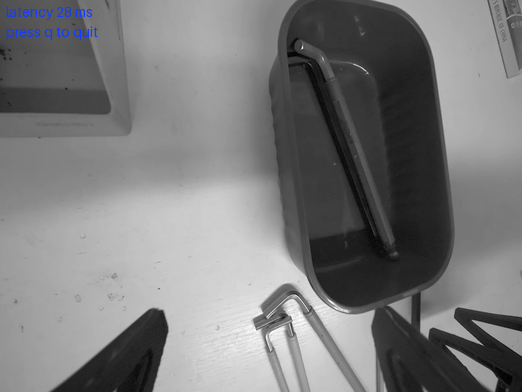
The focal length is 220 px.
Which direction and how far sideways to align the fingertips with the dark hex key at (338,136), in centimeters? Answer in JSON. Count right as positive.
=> {"right_cm": 7.6}
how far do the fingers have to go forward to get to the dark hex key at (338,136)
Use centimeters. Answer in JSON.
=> {"estimate_cm": 18.3}
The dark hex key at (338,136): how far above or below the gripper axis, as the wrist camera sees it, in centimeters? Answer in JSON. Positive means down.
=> {"down_cm": -3.1}
